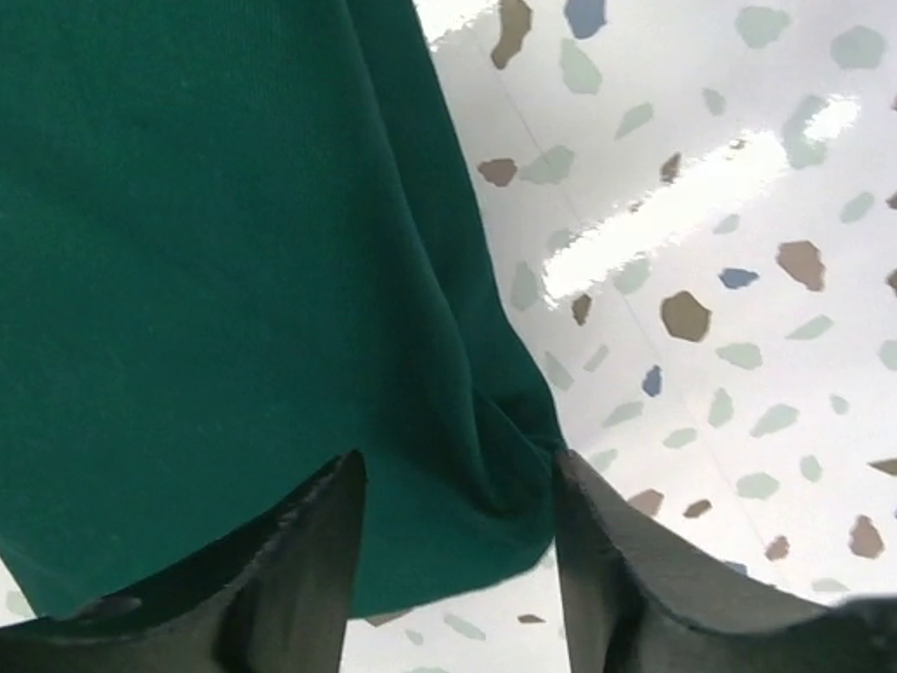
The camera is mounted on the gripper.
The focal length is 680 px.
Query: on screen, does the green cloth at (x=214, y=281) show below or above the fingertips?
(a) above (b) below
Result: a
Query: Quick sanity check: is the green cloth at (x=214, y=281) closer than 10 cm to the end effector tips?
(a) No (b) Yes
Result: b
